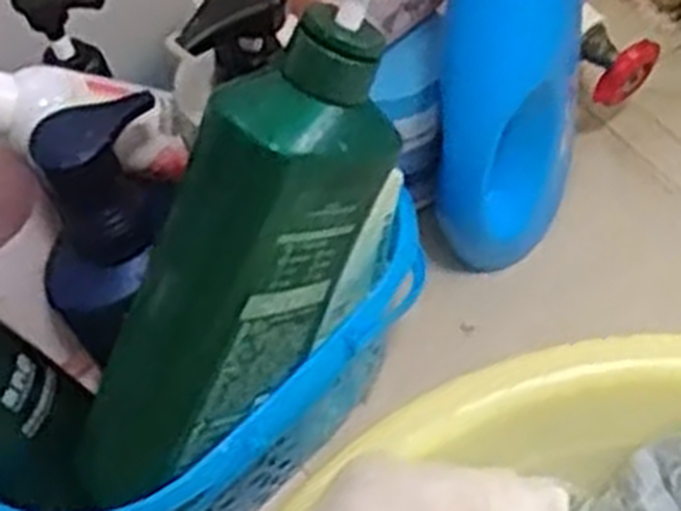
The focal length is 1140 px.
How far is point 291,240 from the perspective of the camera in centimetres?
45.3

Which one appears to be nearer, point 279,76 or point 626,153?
point 279,76

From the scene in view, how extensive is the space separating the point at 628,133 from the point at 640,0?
132mm

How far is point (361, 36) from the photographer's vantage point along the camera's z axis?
0.43 meters

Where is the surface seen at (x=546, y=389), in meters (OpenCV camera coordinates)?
(0.085, 0.055, 0.465)

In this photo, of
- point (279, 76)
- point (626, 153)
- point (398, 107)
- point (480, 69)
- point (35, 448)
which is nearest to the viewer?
point (279, 76)

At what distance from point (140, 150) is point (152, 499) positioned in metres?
0.15

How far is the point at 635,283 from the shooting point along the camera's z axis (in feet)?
2.26

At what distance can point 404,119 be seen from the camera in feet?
2.19

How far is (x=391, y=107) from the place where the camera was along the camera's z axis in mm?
656

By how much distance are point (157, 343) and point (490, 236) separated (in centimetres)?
23.1

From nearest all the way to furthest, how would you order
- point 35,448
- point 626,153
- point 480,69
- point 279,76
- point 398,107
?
1. point 279,76
2. point 35,448
3. point 480,69
4. point 398,107
5. point 626,153

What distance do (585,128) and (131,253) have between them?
0.37 m

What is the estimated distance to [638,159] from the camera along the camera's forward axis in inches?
29.28

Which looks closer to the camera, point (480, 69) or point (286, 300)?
point (286, 300)

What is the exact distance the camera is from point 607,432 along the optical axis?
1.587 ft

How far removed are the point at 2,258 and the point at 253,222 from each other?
0.437ft

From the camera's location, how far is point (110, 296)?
1.710ft

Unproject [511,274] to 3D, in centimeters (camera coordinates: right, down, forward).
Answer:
(10.7, 1.2, 70.9)

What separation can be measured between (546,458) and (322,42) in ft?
0.66

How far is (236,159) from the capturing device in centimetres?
45.4

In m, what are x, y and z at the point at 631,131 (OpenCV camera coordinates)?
(0.196, -0.084, 0.758)
